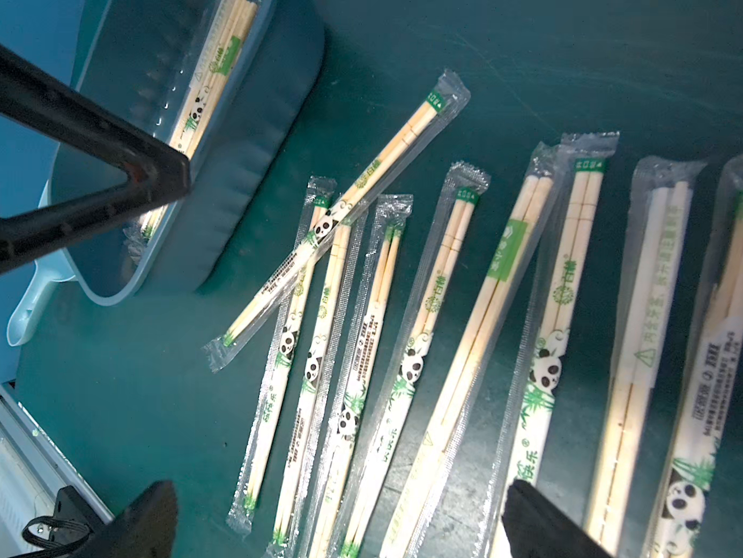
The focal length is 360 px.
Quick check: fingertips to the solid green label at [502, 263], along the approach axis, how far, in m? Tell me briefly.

0.104m forward.

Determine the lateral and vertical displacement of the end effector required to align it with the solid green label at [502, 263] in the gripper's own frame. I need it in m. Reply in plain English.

0.081m to the right and 0.028m up in the end effector's frame.

